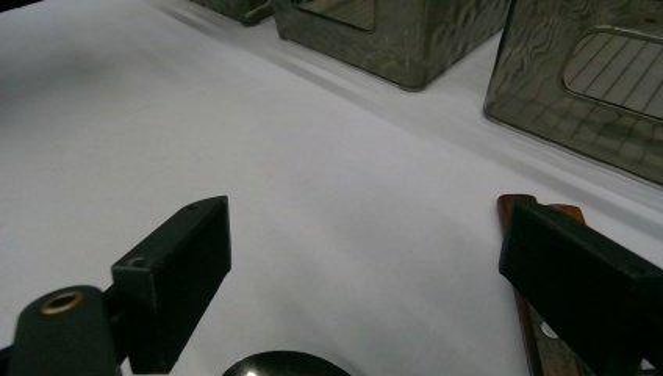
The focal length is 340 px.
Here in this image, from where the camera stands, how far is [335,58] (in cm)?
26.1

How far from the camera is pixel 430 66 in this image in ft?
0.711

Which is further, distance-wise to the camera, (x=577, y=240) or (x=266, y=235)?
(x=266, y=235)

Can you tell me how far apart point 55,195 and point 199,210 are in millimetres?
166

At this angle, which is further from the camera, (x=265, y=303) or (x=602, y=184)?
(x=602, y=184)

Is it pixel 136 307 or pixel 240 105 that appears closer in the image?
pixel 136 307

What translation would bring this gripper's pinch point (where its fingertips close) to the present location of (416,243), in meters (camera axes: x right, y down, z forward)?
(0.028, 0.017, 0.033)

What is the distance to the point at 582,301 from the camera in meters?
0.066

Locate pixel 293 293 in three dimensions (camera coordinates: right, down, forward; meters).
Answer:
(-0.015, 0.042, 0.136)

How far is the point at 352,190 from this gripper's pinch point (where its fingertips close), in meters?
0.057

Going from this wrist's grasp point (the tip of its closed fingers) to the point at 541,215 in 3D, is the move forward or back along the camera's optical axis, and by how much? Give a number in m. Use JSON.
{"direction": "back", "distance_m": 0.036}

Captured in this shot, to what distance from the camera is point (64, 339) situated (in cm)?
4.8

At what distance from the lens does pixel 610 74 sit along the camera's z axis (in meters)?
0.164

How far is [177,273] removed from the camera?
0.215ft

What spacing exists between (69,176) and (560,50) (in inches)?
10.63

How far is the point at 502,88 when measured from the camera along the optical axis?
0.601 ft

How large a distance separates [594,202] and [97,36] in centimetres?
43.1

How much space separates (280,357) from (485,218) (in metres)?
0.102

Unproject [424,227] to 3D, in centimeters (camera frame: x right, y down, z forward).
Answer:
(4.1, 1.8, 15.0)

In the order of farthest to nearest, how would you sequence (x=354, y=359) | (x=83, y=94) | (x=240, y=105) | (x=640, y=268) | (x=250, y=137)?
1. (x=83, y=94)
2. (x=240, y=105)
3. (x=250, y=137)
4. (x=354, y=359)
5. (x=640, y=268)

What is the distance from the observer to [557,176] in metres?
0.165

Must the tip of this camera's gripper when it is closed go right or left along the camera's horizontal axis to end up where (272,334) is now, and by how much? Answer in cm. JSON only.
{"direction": "left", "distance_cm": 3.1}

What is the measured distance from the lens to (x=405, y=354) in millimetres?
117

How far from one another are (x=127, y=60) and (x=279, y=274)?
26.7 cm

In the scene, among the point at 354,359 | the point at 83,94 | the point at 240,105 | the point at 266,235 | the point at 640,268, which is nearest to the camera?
the point at 640,268

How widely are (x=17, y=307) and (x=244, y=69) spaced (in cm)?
19.9

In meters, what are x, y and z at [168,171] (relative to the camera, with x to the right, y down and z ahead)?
(-0.093, -0.009, 0.194)
